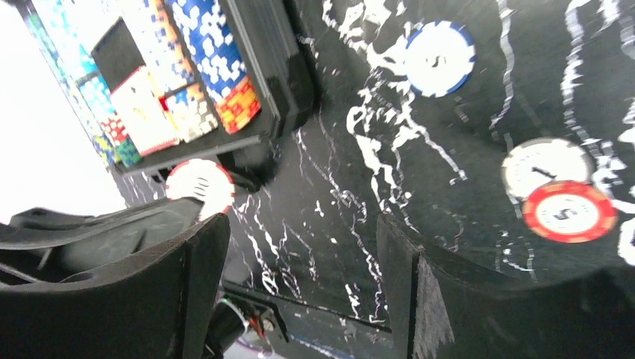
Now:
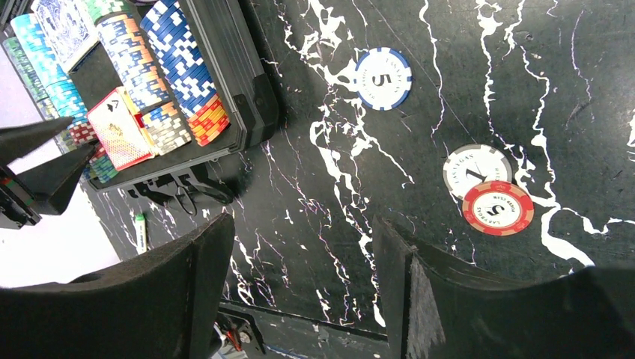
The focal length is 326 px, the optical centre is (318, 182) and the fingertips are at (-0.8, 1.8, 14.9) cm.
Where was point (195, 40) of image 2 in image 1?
[224, 13]
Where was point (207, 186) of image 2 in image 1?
[232, 174]
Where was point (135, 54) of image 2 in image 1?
[159, 32]
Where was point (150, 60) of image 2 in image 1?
[174, 38]
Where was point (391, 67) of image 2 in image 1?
[449, 45]
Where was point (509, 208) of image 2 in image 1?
[582, 213]
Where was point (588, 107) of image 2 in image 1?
out of view
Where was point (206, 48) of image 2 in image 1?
[236, 24]
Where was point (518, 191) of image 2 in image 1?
[597, 194]
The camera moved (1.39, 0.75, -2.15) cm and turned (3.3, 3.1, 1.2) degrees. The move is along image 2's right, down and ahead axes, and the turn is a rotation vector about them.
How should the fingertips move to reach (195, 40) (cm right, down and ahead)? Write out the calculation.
In image 1: (224, 13)
Lens distortion: small
Without the rotation = (224, 13) rotated by (-3.3, -3.1, -1.2) degrees = (204, 36)
Disparity in x = 204 − 195 = 9 px, too small to triangulate
Depth by eye ≈ 22.0 cm
Right of the camera ≈ -8.4 cm
Down from the camera ≈ -9.7 cm
Offset = (right, down, depth) − fingertips = (-8.4, -9.7, 22.0) − (-0.8, 1.8, 14.9) = (-7.6, -11.5, 7.1) cm
Between the fingers? no
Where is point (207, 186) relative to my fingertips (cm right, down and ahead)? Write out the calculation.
In image 1: (232, 174)
Lens distortion: small
Without the rotation = (232, 174) rotated by (-3.3, -3.1, -1.2) degrees = (213, 195)
Disparity in y = 195 − 186 = 9 px, too small to triangulate
Depth by eye ≈ 31.2 cm
Right of the camera = (x − centre x) × depth ÷ focal length = (207 − 318) × 31.2 ÷ 326 = -10.6 cm
Down from the camera = (y − centre y) × depth ÷ focal length = (186 − 182) × 31.2 ÷ 326 = 0.4 cm
Offset = (right, down, depth) − fingertips = (-10.6, 0.4, 31.2) − (-0.8, 1.8, 14.9) = (-9.8, -1.4, 16.3) cm
Between the fingers? no
